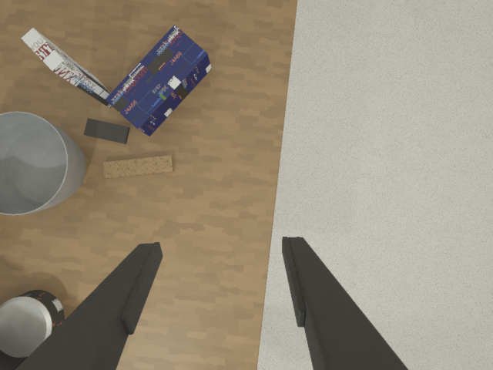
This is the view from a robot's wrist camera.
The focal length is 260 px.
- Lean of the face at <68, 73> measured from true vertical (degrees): 0°
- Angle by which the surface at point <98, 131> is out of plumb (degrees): 90°
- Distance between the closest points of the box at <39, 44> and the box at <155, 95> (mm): 12 millimeters
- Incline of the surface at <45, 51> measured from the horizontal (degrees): 0°
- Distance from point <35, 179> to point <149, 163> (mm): 180 millimeters
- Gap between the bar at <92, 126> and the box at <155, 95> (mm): 10 millimeters
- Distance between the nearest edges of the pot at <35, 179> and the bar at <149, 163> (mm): 27 millimeters
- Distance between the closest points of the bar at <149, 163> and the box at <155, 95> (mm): 34 millimeters
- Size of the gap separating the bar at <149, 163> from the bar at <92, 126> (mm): 26 millimeters
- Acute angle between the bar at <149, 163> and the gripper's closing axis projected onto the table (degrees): 3°
